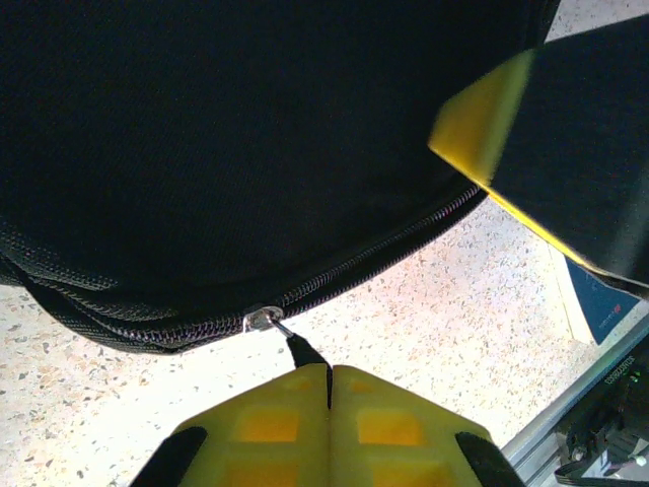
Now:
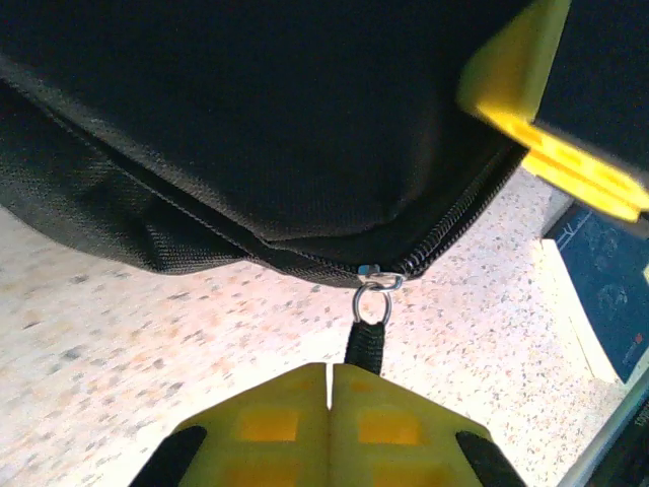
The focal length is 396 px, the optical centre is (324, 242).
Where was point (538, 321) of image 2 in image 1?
[530, 285]
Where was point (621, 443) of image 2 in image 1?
[589, 396]
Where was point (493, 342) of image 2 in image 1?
[489, 299]
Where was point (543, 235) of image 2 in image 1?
hidden
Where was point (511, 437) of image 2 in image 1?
[495, 379]
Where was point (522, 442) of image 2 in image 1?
[504, 384]
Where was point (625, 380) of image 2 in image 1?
[599, 343]
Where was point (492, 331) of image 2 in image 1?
[489, 289]
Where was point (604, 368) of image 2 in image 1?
[583, 332]
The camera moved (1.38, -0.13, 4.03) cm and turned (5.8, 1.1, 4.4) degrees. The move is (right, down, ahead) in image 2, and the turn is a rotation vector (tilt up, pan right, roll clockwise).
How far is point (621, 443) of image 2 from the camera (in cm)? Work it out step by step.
In image 1: (589, 396)
Lens distortion: small
Without the rotation = (589, 396) rotated by (-5.8, -1.1, -4.4) degrees = (602, 420)
Disparity in y = 420 - 443 = -23 px
Pixels from centre = 420 - 242 = 178 px
Depth = (focal length * move down - pixels from centre * move ahead) / disparity = (396 * (-0.13) - 178 * 4.03) / (-23) = (-51.48 - 717.34) / (-23) = -768.82 / (-23) = 33.4 cm
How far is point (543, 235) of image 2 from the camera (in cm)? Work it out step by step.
In image 1: hidden, so can't triangulate
Estimated depth: about 26.6 cm
